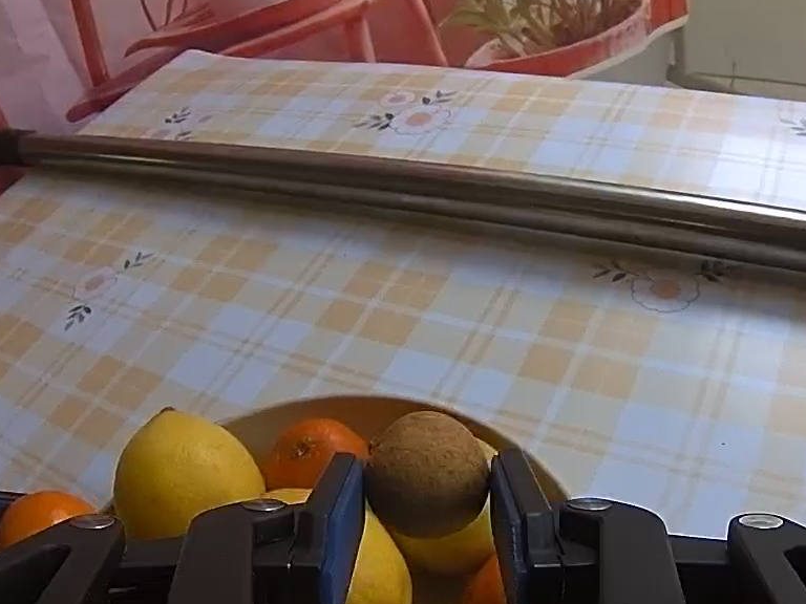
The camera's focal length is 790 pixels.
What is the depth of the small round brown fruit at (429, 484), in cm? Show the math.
Physical span ≈ 2.4 cm
Edge pixels: (397, 419), (453, 532)
Span in the image = √((453 - 397)² + (532 - 419)²) = 126 px
Depth = focal length · physical span / span in the image = 790 · 2.4 / 126 = 15.0 cm
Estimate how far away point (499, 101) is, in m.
0.509
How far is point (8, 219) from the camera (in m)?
0.530
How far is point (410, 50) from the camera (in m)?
0.967
